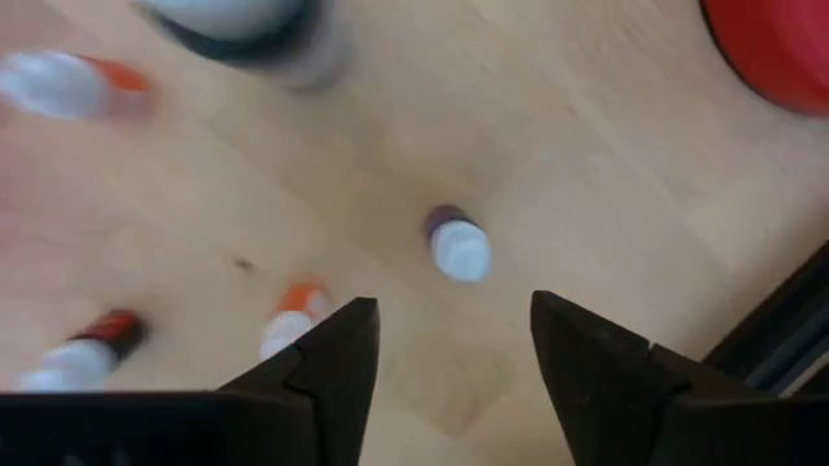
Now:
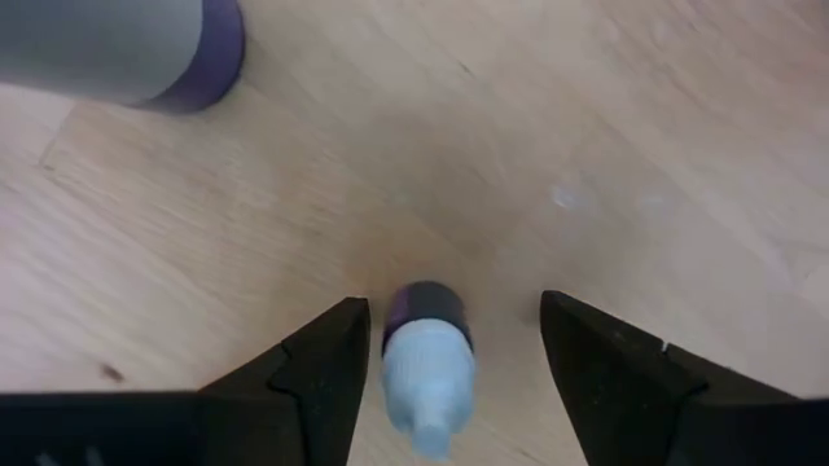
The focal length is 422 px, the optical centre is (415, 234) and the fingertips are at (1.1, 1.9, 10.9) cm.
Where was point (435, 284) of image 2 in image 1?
[453, 207]
